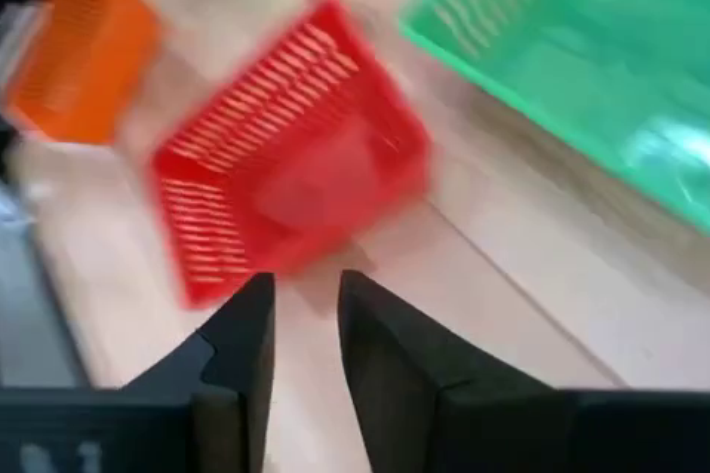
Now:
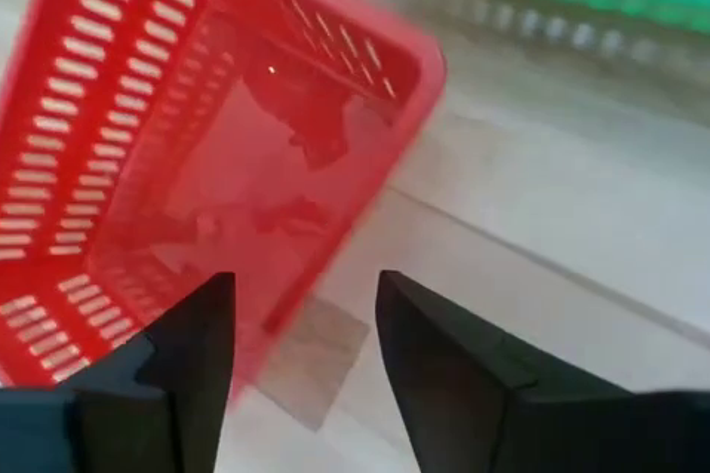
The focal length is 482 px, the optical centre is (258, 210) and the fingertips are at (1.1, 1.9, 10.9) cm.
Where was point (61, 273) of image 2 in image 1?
[208, 180]
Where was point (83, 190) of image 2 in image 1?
[242, 141]
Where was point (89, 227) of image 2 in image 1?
[234, 162]
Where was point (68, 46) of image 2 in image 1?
[274, 64]
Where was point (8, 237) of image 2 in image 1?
[191, 145]
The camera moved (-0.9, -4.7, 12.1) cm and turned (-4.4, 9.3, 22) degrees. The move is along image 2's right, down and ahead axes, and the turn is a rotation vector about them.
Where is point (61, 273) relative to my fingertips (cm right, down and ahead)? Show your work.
In image 1: (208, 180)
Lens distortion: small
With the camera's turn undone = (208, 180) rotated by (4.4, -9.3, -22) degrees = (113, 179)
Shift in y = 179 - 273 = -94 px
Pixels from centre = 179 - 210 = -31 px
Depth = (focal length × move down - pixels from centre × move ahead) / shift = (482 × (-4.7) - (-31) × 12.1) / (-94) = (-2265.4 - (-375.1)) / (-94) = -1890.3 / (-94) = 20.1 cm
Right of the camera = (x - centre x) × depth / focal length = (61 - 258) × 20.1 / 482 = -8.2 cm
Down from the camera = (y - centre y) × depth / focal length = (273 - 210) × 20.1 / 482 = 2.6 cm
Offset = (right, down, depth) - fingertips = (-8.2, 2.6, 20.1) - (1.1, 1.9, 10.9) = (-9.3, 0.7, 9.2) cm
Between the fingers? no
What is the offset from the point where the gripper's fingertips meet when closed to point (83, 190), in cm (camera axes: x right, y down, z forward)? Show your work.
In image 1: (242, 141)
Lens distortion: small
With the camera's turn undone = (242, 141) rotated by (4.4, -9.3, -22) degrees = (131, 128)
Shift in y = 128 - 190 = -62 px
Pixels from centre = 128 - 210 = -82 px
Depth = (focal length × move down - pixels from centre × move ahead) / shift = (482 × (-4.7) - (-82) × 12.1) / (-62) = (-2265.4 - (-992.2)) / (-62) = -1273.2 / (-62) = 20.5 cm
Right of the camera = (x - centre x) × depth / focal length = (83 - 258) × 20.5 / 482 = -7.4 cm
Down from the camera = (y - centre y) × depth / focal length = (190 - 210) × 20.5 / 482 = -0.9 cm
Offset = (right, down, depth) - fingertips = (-7.4, -0.9, 20.5) - (1.1, 1.9, 10.9) = (-8.5, -2.8, 9.6) cm
Between the fingers? no
